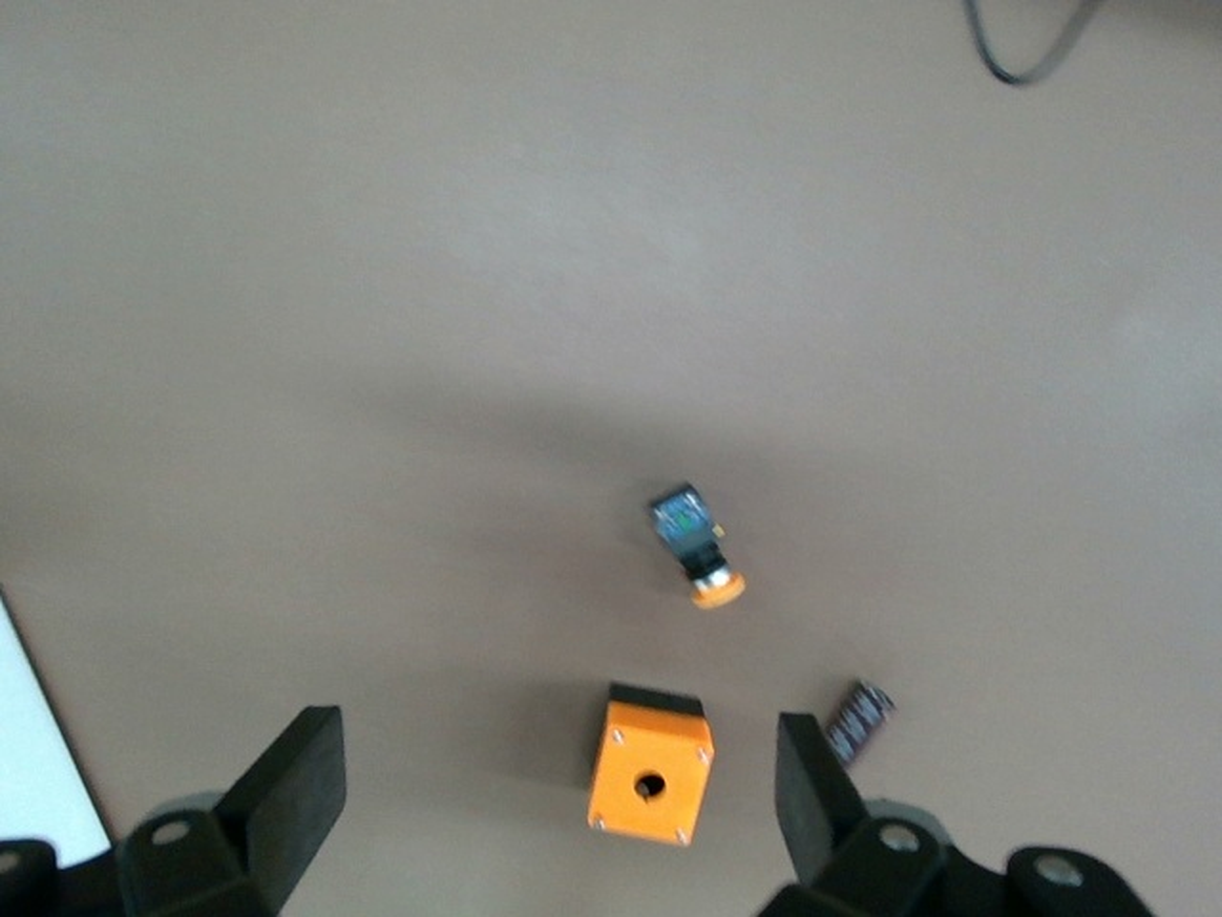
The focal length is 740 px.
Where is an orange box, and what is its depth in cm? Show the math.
Location: (655, 749)
Edges: (640, 838), (667, 693)
Size in the image = √((667 - 640)² + (838 - 693)²) = 147 px
True size ≈ 9.8 cm
Depth = focal length × true size / size in the image = 740 × 9.8 / 147 = 49.3 cm
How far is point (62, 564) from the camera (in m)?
0.532
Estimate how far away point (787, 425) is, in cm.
51.0
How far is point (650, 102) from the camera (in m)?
0.471
